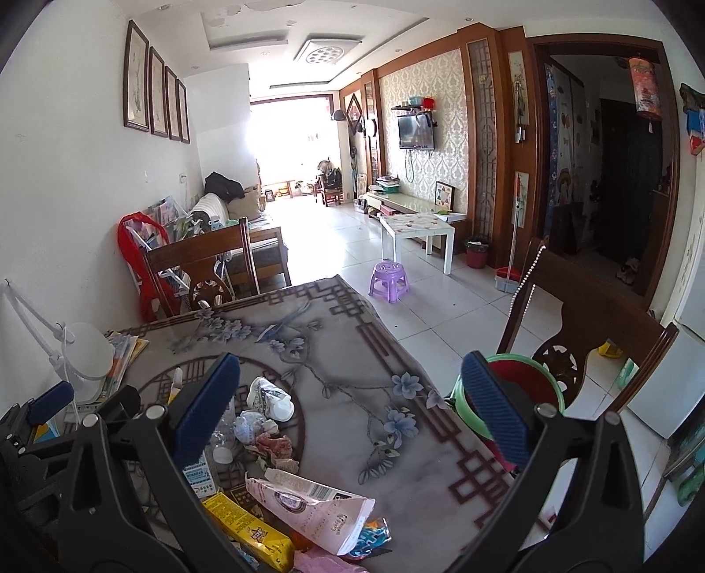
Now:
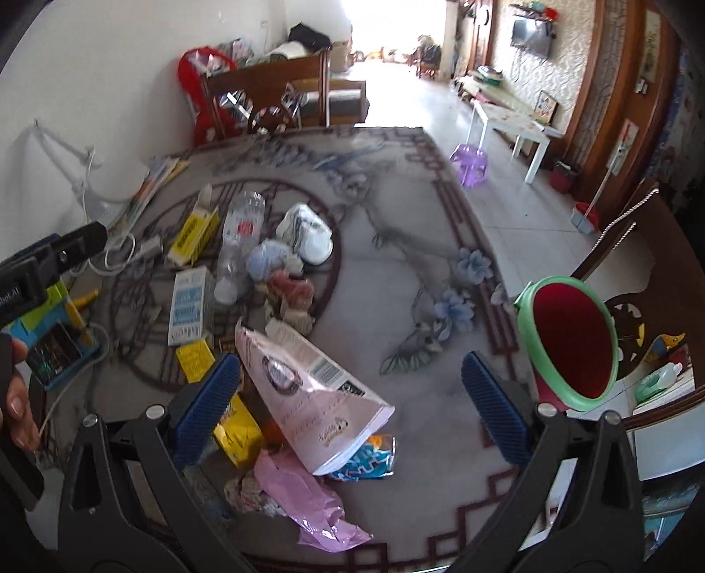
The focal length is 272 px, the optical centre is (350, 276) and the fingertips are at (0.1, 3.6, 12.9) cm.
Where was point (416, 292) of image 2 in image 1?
[366, 420]
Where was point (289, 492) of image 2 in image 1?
[325, 569]
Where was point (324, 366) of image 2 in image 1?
[318, 488]
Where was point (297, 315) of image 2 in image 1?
[285, 462]
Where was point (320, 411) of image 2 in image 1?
[326, 514]
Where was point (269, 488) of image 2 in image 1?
[310, 570]
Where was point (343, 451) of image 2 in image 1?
[351, 534]
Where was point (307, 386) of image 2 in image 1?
[311, 502]
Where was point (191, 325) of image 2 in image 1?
[204, 483]
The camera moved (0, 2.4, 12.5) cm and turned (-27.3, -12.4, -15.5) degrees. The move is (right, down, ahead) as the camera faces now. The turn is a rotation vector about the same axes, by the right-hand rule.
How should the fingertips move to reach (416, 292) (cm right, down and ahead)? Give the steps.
Same point in image 1: (366, 420)
Lens distortion: too large to triangulate
Estimated depth ≈ 35.7 cm
Right of the camera ≈ 8.9 cm
Down from the camera ≈ 2.1 cm
From the fingertips = (right, down, depth) − fingertips = (8.9, 2.1, 35.7) − (0.1, 3.6, 12.9) = (8.8, -1.5, 22.8) cm
Is that point where the fingertips would close? no
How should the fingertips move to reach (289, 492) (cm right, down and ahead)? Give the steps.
Same point in image 1: (325, 569)
Lens distortion: too large to triangulate
Estimated depth ≈ 16.2 cm
Right of the camera ≈ -4.9 cm
Down from the camera ≈ 17.2 cm
From the fingertips = (right, down, depth) − fingertips = (-4.9, 17.2, 16.2) − (0.1, 3.6, 12.9) = (-5.0, 13.6, 3.3) cm
Is that point where the fingertips would close? no
